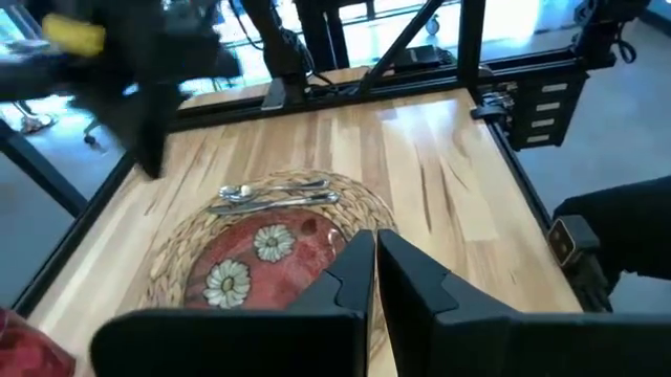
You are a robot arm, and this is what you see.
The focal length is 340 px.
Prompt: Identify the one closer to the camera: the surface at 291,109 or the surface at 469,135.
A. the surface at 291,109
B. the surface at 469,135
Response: B.

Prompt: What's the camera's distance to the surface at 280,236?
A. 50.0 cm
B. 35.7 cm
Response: A.

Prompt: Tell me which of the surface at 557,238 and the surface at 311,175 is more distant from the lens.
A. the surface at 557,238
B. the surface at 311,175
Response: B.

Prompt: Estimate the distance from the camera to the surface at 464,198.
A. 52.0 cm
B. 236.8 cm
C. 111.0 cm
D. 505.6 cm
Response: A.

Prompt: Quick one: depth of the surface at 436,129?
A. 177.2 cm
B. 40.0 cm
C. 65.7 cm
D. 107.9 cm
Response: C.

